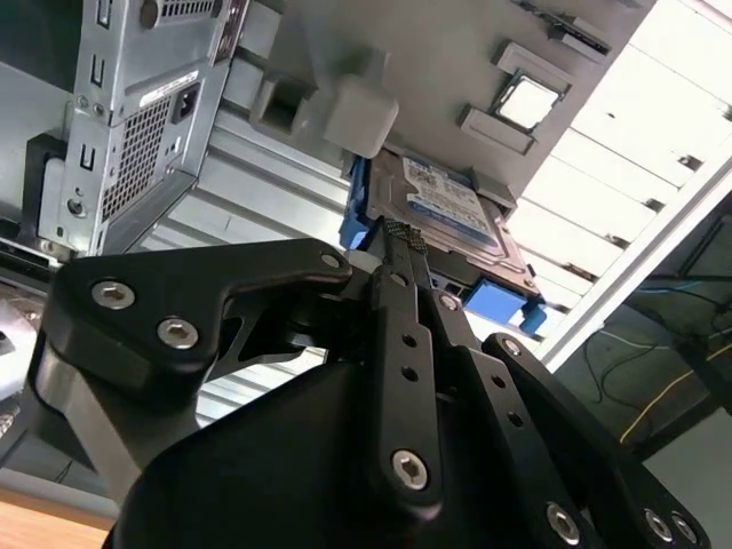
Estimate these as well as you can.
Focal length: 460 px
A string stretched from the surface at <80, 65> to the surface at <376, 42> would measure 8 in.
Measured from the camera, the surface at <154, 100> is 8 in away.
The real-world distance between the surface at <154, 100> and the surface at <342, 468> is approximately 8 in.
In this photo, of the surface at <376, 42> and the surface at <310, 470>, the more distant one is the surface at <376, 42>.
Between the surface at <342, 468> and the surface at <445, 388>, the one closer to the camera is the surface at <342, 468>.
